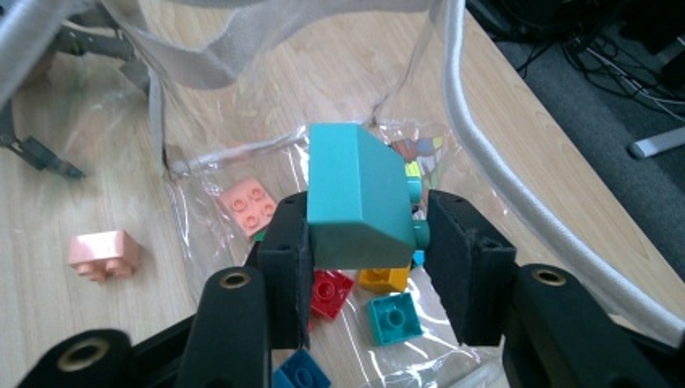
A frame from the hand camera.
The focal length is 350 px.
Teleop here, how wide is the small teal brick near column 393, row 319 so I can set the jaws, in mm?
33 mm.
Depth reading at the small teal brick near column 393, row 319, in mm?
254 mm.
